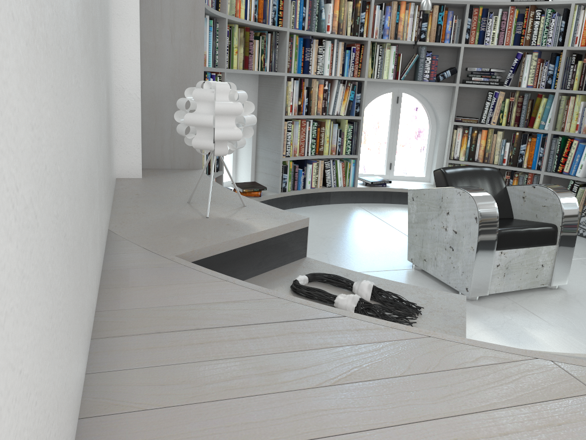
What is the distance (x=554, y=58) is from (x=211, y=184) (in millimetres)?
4058

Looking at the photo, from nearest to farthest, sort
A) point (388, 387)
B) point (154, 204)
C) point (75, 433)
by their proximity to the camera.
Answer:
point (75, 433) < point (388, 387) < point (154, 204)

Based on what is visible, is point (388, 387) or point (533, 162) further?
point (533, 162)

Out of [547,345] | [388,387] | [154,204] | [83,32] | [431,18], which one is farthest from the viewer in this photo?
[431,18]

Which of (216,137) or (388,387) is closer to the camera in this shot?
(388,387)

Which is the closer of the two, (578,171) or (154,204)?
(154,204)

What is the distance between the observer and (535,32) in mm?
4742

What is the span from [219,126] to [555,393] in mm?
1418

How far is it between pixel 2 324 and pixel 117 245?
4.30 ft

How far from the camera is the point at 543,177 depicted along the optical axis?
4.89 meters

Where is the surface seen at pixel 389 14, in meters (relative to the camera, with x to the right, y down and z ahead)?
(0.95, -1.86, 4.94)

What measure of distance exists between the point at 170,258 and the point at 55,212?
94cm

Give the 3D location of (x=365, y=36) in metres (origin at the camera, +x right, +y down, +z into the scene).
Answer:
(0.71, -1.64, 4.96)

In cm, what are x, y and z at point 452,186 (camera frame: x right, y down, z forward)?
(108, -12, 343)

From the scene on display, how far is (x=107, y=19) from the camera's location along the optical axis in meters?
1.99

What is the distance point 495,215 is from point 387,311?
1626 mm

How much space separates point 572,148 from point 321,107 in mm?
2354

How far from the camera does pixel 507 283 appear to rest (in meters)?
3.14

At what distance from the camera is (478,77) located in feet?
16.6

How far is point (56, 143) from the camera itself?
0.66 m

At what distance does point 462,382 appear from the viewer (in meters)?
0.99

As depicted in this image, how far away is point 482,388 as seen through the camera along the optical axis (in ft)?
3.22

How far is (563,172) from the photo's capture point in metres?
4.78
